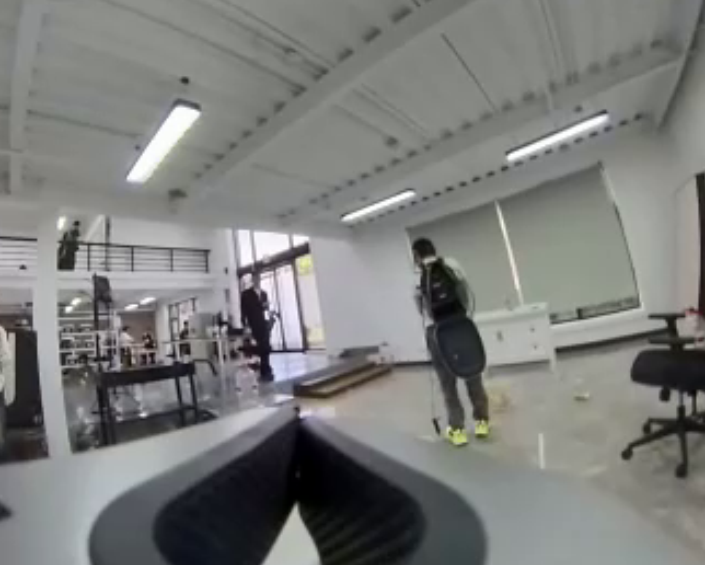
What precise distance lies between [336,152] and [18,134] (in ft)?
10.224

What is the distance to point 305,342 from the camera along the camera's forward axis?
609.7 cm

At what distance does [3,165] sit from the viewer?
201.3 cm

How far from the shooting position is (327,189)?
4629 mm

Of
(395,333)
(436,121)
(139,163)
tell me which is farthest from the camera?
(395,333)

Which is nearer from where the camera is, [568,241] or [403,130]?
[403,130]

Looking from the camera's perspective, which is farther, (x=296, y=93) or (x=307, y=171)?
(x=307, y=171)

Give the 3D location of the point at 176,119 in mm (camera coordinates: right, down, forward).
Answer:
(-1169, -1097, 1839)

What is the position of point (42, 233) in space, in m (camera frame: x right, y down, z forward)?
(-3.215, -0.443, 2.504)

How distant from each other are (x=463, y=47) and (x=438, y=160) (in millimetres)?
1690

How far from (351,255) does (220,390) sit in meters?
3.580

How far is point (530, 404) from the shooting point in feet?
10.278

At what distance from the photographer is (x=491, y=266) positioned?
549.4 centimetres

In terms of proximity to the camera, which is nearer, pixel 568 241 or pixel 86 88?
pixel 86 88

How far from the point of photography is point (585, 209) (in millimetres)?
4556

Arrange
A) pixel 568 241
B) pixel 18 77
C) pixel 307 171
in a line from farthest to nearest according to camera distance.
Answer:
pixel 568 241 → pixel 307 171 → pixel 18 77

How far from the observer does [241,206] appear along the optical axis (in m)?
4.662

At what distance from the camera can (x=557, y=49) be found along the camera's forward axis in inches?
88.60

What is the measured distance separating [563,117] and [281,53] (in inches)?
134.95

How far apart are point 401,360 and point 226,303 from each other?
11.184 ft

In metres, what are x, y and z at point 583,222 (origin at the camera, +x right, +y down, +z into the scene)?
(3.569, -0.832, 4.616)

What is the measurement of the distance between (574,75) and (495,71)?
39.20 inches

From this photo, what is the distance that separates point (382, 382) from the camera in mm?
5397
